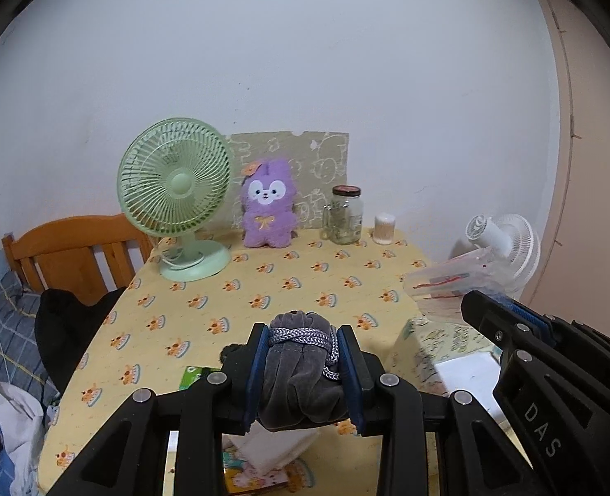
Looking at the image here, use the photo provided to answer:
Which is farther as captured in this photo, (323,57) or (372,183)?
(372,183)

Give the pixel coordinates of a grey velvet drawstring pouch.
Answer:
(302, 377)

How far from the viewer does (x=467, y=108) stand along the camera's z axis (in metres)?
0.61

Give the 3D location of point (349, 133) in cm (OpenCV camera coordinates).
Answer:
(12.1, -31.2, 63.0)

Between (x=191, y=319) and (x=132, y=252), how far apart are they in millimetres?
477

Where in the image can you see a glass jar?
[344, 214]

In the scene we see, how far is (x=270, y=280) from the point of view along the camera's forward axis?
19.24 inches

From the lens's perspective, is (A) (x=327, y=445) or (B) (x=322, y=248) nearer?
(A) (x=327, y=445)

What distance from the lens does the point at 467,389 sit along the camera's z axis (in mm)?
237

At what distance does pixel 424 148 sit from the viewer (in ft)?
2.17

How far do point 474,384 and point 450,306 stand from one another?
218mm

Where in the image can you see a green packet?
(193,377)

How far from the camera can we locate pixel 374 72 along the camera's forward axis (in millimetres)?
555

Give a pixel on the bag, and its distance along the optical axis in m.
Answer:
(450, 284), 0.137 m

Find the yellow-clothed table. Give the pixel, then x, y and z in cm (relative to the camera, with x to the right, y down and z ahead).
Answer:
(256, 290), at (-8.9, 7.9, 46.0)

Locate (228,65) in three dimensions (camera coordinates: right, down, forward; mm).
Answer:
(-191, -475, 507)

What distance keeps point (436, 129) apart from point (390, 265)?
0.47 m

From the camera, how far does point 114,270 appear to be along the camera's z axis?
2.200 ft

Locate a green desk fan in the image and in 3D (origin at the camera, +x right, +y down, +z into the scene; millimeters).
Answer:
(176, 192), at (-207, -94, 368)

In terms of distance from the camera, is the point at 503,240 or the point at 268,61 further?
the point at 503,240

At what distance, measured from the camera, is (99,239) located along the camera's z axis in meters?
0.62

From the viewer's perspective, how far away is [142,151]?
322 mm

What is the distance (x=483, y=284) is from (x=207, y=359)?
331mm
